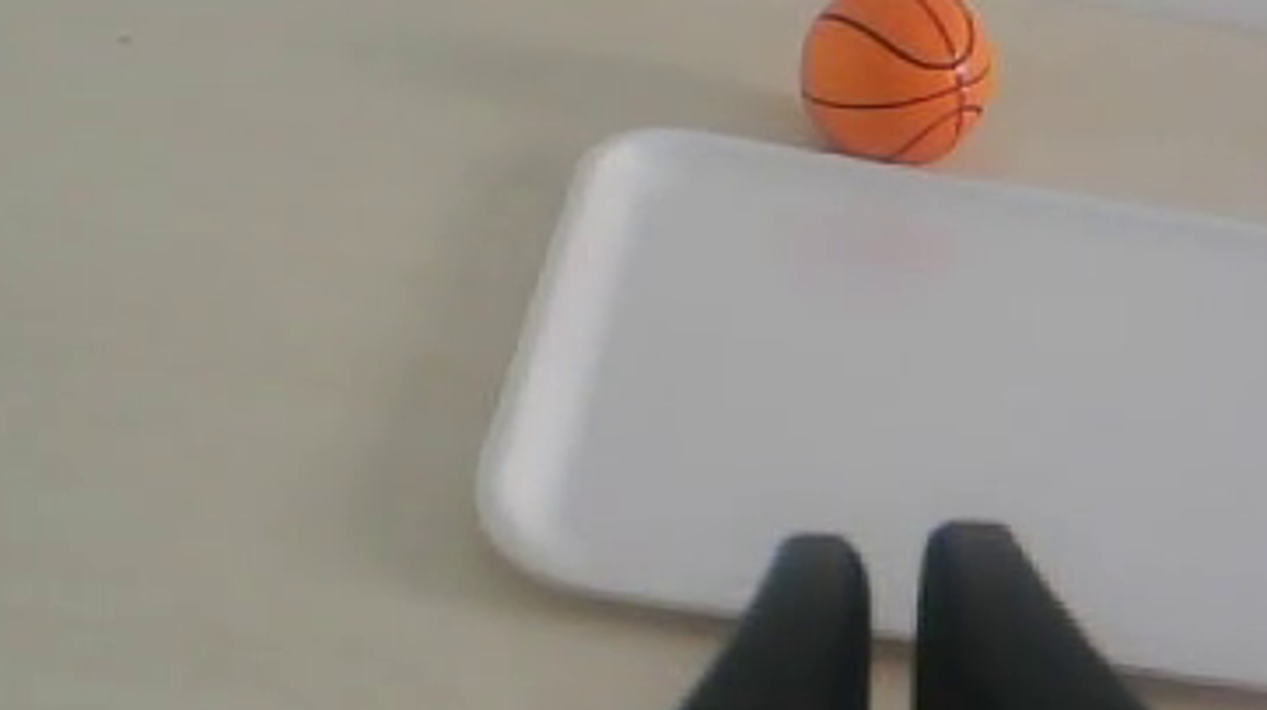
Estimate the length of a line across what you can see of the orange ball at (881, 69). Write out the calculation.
Actual span ≈ 5.8 cm
Edges: (803, 69), (992, 69)
Span in the image = 992 − 803 = 189 px
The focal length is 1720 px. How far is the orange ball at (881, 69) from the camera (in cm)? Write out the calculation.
Depth = focal length × actual span ÷ span in the image = 1720 × 5.8 ÷ 189 = 52.8 cm
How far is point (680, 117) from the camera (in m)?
0.556
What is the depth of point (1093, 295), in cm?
50.4
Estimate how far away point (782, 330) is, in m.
0.463
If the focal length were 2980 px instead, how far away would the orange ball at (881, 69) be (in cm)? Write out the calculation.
Depth = focal length × actual span ÷ span in the image = 2980 × 5.8 ÷ 189 = 91.4 cm
